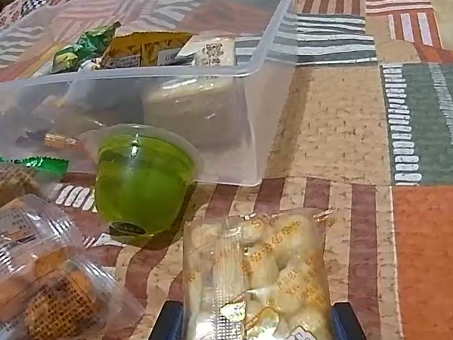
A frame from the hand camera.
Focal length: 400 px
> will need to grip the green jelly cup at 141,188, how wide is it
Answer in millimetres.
To grasp the green jelly cup at 141,188, the gripper must open about 49 mm.
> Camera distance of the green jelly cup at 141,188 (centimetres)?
The green jelly cup at 141,188 lies at roughly 17.3 cm from the camera.
